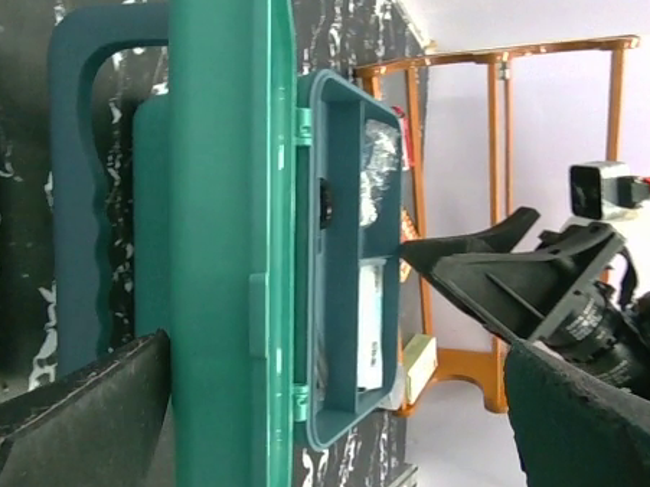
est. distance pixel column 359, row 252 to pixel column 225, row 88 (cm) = 25.6
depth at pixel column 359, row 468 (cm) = 73.6
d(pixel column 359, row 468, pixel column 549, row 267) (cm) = 47.7
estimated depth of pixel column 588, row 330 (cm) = 40.1
